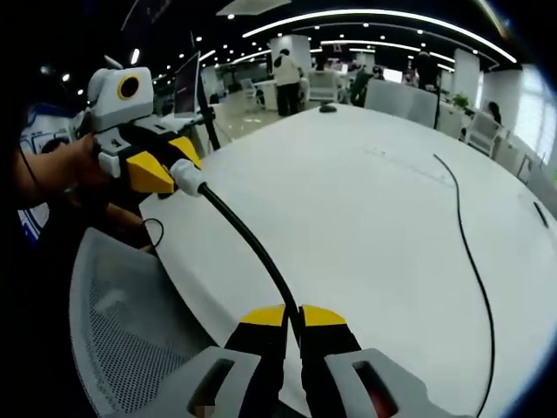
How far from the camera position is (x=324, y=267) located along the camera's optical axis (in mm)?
255

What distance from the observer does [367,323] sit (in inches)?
7.39

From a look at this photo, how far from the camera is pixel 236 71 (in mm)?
4149

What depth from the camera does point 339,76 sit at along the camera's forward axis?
210.4cm

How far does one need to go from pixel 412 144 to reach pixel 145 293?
2.806 feet

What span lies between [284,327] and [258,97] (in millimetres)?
4410

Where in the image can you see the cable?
(248, 239)

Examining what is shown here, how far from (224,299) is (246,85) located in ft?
14.851

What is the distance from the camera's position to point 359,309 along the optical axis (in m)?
0.203

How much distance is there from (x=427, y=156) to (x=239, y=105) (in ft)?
15.155

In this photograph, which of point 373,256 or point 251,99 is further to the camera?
point 251,99

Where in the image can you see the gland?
(184, 174)

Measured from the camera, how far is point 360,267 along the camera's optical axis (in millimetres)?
246

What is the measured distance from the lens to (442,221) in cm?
27.6

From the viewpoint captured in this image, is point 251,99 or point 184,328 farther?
point 251,99

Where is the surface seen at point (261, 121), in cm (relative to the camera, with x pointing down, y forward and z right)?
(-178.4, 312.6, -47.1)

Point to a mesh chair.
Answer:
[131,340]

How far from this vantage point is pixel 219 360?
0.047m

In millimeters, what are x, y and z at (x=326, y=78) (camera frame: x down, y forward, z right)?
(-1993, 2084, 582)

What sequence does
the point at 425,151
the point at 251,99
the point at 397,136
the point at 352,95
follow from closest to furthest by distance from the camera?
the point at 425,151 < the point at 397,136 < the point at 352,95 < the point at 251,99
